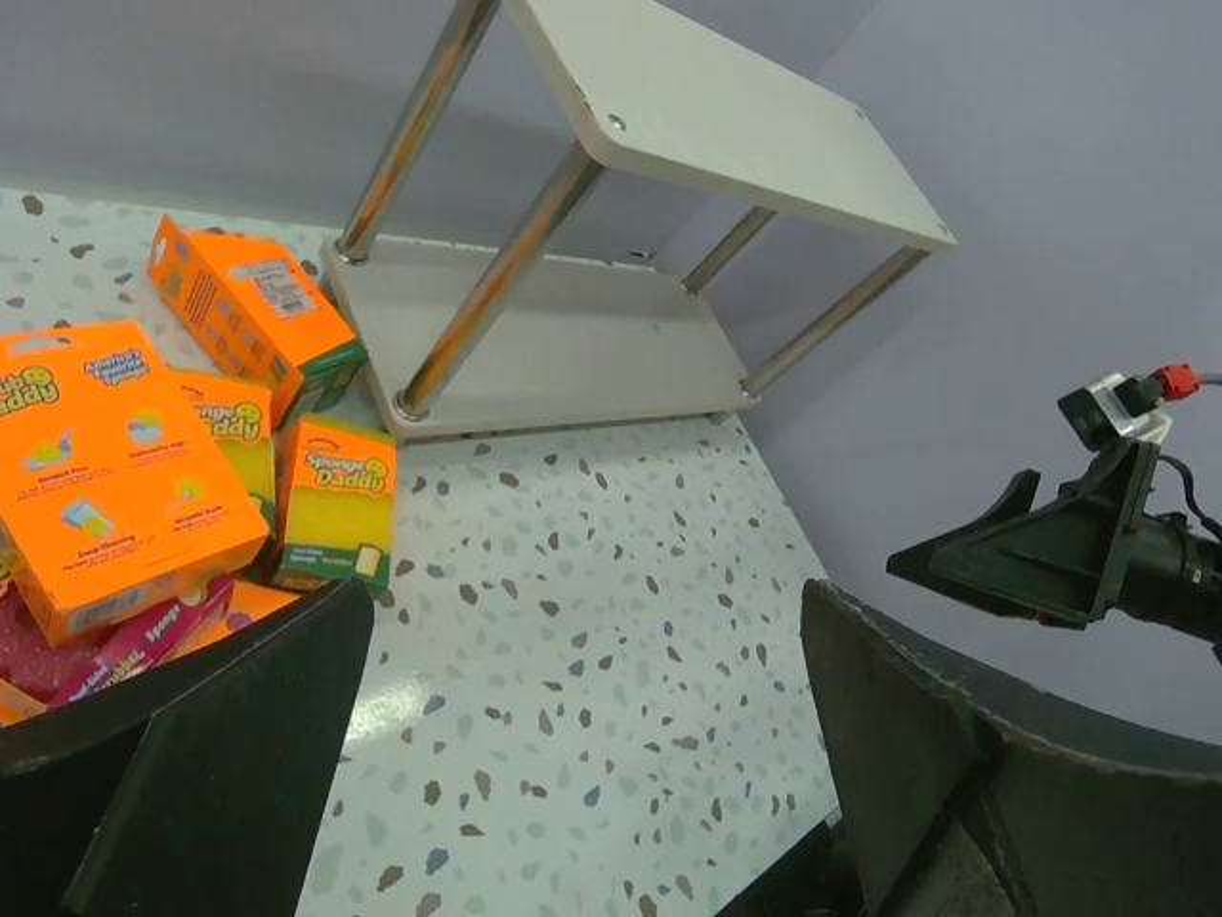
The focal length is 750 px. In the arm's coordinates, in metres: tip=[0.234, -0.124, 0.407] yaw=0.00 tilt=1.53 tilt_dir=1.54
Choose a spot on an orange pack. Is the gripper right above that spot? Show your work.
Orange pack: pixel (125, 507)
Where the gripper would land: (188, 885)
Gap right in the picture ≈ -0.099 m
Gap up in the picture ≈ 0.139 m
Picture right, in the arm's axes = (cos(yaw), sin(yaw)) = (cos(0.00), sin(0.00)) = (1.000, 0.000)
Picture up, in the arm's axes = (-sin(yaw), cos(yaw)) = (0.000, 1.000)
Move = gap right · picture right + gap up · picture up = -0.099 · (1.000, 0.000) + 0.139 · (0.000, 1.000) = (-0.099, 0.139) m
Target = tip + move = (0.234, -0.124) + (-0.099, 0.139) = (0.135, 0.015) m
Distance to move = √((-0.099)² + 0.139²) = 0.171 m
Lined up (within 0.02 m)? 0.171 ≥ 0.02, so no
